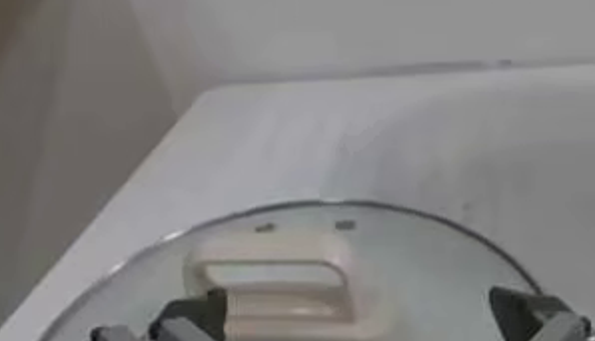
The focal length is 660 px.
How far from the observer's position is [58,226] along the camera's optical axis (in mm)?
864

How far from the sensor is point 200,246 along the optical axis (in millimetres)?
330

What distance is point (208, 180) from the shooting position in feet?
1.753

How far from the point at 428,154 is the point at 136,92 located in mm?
383

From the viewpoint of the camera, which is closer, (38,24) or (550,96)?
(550,96)

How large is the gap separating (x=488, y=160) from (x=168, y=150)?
279 millimetres

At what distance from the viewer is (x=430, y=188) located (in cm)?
47.4

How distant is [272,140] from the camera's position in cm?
58.5

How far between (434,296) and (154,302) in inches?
6.47

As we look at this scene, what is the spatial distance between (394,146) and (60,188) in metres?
0.482

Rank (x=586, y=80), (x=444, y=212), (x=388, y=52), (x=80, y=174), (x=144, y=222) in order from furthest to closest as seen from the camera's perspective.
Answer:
(x=80, y=174)
(x=388, y=52)
(x=586, y=80)
(x=144, y=222)
(x=444, y=212)

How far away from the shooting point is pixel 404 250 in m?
0.405

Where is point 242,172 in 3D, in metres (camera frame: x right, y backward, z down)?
(-0.044, -0.537, 0.001)

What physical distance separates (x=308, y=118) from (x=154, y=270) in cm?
24.1

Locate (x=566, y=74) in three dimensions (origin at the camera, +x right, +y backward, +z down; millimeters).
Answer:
(260, -620, -93)

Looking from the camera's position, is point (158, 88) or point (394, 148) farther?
point (158, 88)

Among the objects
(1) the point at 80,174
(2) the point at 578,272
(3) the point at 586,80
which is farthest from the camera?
(1) the point at 80,174

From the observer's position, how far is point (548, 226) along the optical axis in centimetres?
41.3

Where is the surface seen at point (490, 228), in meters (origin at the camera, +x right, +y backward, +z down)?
(0.125, -0.421, 0.037)

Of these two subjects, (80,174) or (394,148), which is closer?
(394,148)

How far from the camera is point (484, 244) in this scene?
39.7 cm

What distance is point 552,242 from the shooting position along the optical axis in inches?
15.66

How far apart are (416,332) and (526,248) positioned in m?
0.099
